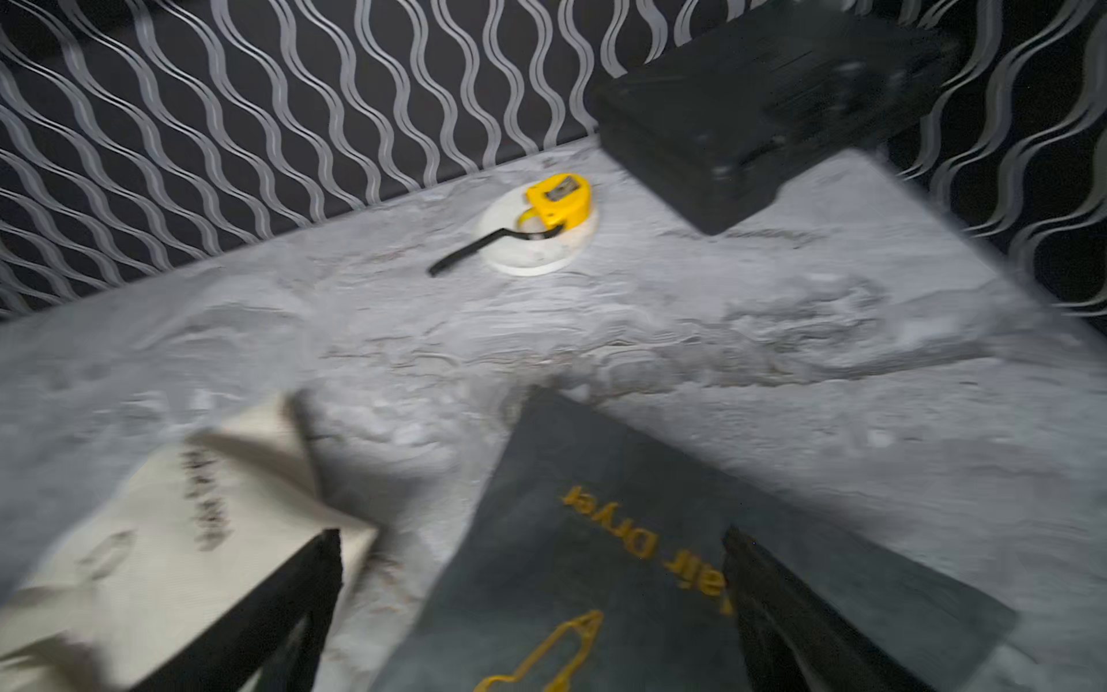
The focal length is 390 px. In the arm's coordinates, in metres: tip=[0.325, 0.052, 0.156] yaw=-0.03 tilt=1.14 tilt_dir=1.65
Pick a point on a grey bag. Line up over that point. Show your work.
Grey bag: pixel (578, 597)
Where the gripper would land: (583, 601)
Offset right in the image: about -0.002 m
Offset up in the image: about 0.001 m
Image right, in the arm's axes = (cos(yaw), sin(yaw)) = (cos(-0.03), sin(-0.03)) = (1.000, -0.030)
Image up, in the arm's axes = (-sin(yaw), cos(yaw)) = (0.030, 1.000)
Move = offset right * image right + offset up * image up = -0.002 * (1.000, -0.030) + 0.001 * (0.030, 1.000) = (-0.002, 0.001) m
Target = tip + move = (0.325, 0.052) + (-0.002, 0.001) = (0.323, 0.053) m
Length of the move = sqrt((-0.002)^2 + 0.001^2) = 0.002 m
Lined up to begin with (within 0.02 m)? 0.002 < 0.02, so yes
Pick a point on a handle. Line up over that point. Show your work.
Handle: pixel (497, 234)
Where the gripper would land: (583, 601)
Offset right in the image: about -0.073 m
Offset up in the image: about 0.298 m
Image right, in the arm's axes = (cos(yaw), sin(yaw)) = (cos(-0.03), sin(-0.03)) = (1.000, -0.030)
Image up, in the arm's axes = (-sin(yaw), cos(yaw)) = (0.030, 1.000)
Move = offset right * image right + offset up * image up = -0.073 * (1.000, -0.030) + 0.298 * (0.030, 1.000) = (-0.064, 0.300) m
Target = tip + move = (0.325, 0.052) + (-0.064, 0.300) = (0.261, 0.352) m
Length of the move = sqrt((-0.064)^2 + 0.300^2) = 0.307 m
Lined up to begin with (within 0.02 m)? 0.307 >= 0.02, so no
